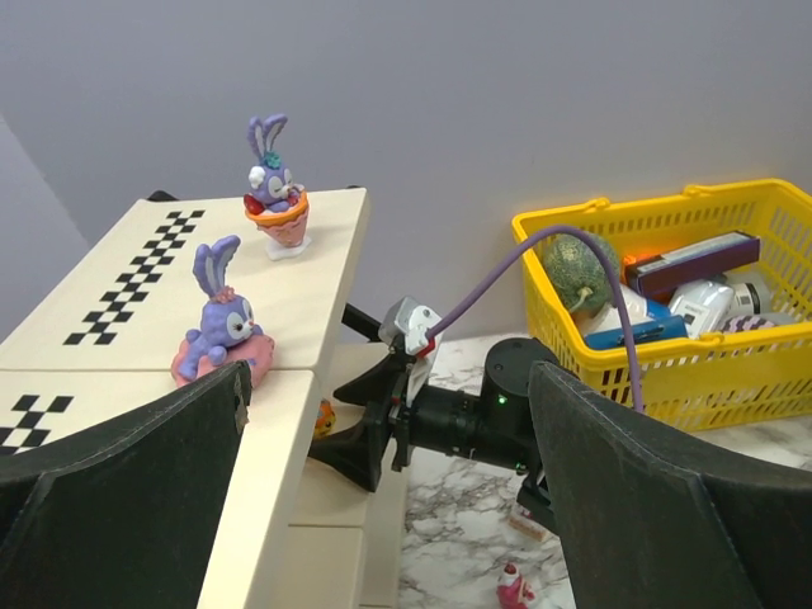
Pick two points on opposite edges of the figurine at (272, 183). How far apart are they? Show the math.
Real size: about 10.7 cm
Opposite edges: (262, 121), (285, 256)
Size in the image = sqrt((285 - 262)^2 + (256 - 121)^2) = 137 px
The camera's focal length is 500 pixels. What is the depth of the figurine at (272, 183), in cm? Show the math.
Distance = focal length * real size / size in the image = 500 * 10.7 / 137 = 39.1 cm
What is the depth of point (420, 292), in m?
0.859
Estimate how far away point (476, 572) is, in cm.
61.6
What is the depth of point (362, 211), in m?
0.461
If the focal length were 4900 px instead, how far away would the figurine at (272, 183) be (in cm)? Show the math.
Distance = focal length * real size / size in the image = 4900 * 10.7 / 137 = 382.7 cm
